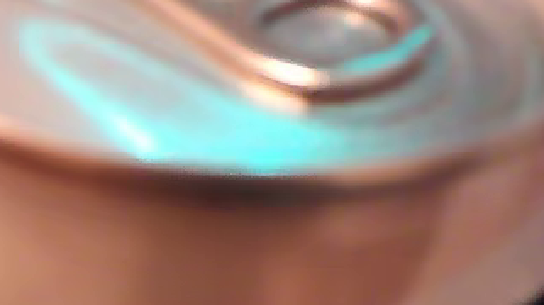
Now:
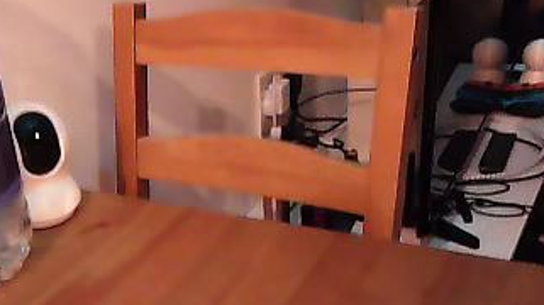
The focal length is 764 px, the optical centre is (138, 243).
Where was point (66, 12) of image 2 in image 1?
out of view
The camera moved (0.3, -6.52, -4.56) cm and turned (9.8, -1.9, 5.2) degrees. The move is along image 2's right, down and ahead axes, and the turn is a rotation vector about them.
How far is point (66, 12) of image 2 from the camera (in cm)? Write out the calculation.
In image 1: out of view, so can't triangulate
Depth by eye ~ 87.8 cm
